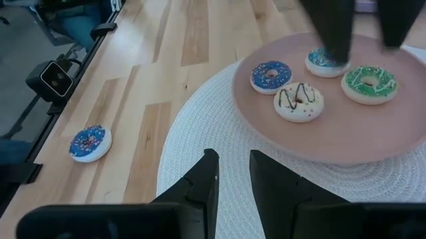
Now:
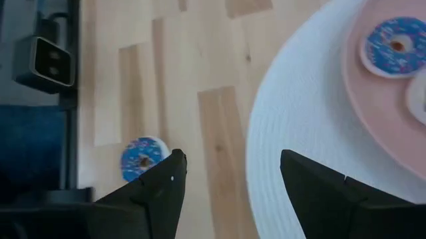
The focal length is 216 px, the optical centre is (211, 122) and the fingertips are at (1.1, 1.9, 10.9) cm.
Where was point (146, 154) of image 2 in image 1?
[93, 134]
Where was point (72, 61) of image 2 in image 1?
[71, 84]
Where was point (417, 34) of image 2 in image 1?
[279, 67]
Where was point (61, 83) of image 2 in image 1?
[56, 93]
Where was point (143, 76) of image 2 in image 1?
[114, 95]
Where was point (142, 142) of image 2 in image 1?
[94, 126]
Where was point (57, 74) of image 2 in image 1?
[56, 86]
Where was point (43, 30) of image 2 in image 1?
[61, 63]
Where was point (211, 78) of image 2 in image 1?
[157, 96]
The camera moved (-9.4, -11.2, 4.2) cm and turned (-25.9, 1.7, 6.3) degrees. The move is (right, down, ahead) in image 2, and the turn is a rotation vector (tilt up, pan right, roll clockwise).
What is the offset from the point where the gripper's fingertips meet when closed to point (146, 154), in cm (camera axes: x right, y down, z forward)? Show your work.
In image 1: (93, 134)
Lens distortion: small
Without the rotation = (93, 134) rotated by (25.9, -1.7, -6.3) degrees = (73, 46)
Parallax in y = 46 - 154 = -108 px
Pixels from centre = 46 - 122 = -76 px
Depth = (focal length * move down - pixels from centre * move ahead) / parallax = (216 * (-11.2) - (-76) * 4.2) / (-108) = (-2419.2 - (-319.2)) / (-108) = -2100 / (-108) = 19.4 cm
Right of the camera = (x - centre x) * depth / focal length = (146 - 211) * 19.4 / 216 = -5.8 cm
Down from the camera = (y - centre y) * depth / focal length = (154 - 122) * 19.4 / 216 = 2.9 cm
From the fingertips = (right, down, depth) - fingertips = (-5.8, 2.9, 19.4) - (1.1, 1.9, 10.9) = (-6.9, 1.0, 8.5) cm
Would the fingertips close on that exact spot? no
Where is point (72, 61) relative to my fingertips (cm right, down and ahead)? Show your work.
In image 1: (71, 84)
Lens distortion: small
Without the rotation = (71, 84) rotated by (25.9, -1.7, -6.3) degrees = (23, -15)
Parallax in y = -15 - 61 = -76 px
Pixels from centre = -15 - 122 = -137 px
Depth = (focal length * move down - pixels from centre * move ahead) / parallax = (216 * (-11.2) - (-137) * 4.2) / (-76) = (-2419.2 - (-575.4)) / (-76) = -1843.8 / (-76) = 24.3 cm
Right of the camera ~ -15.9 cm
Down from the camera ~ -6.9 cm
From the fingertips = (right, down, depth) - fingertips = (-15.9, -6.9, 24.3) - (1.1, 1.9, 10.9) = (-17.0, -8.8, 13.4) cm
Would the fingertips close on that exact spot? no
